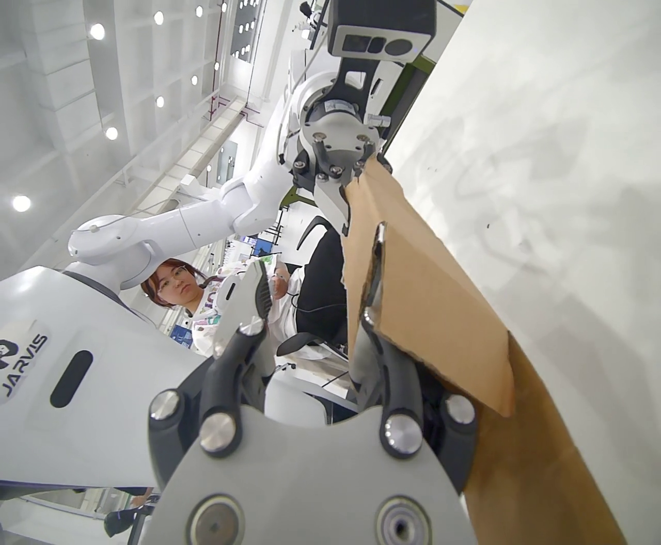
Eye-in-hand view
Is the spot at pixel (84, 119) nearer to the point the photo was taken from than the spot at pixel (520, 211)?

no

Okay, the spot at pixel (421, 58) versus the spot at pixel (75, 176): which one's closer to the camera?

the spot at pixel (421, 58)

So how far away from us is the spot at pixel (165, 401) in this picture in inches?

~2.5 in

Which one's further back, the spot at pixel (434, 118) or the spot at pixel (69, 358)?

the spot at pixel (434, 118)

how far between the spot at pixel (434, 118) and the spot at pixel (69, 358)
I need it in inches.

~24.1 in

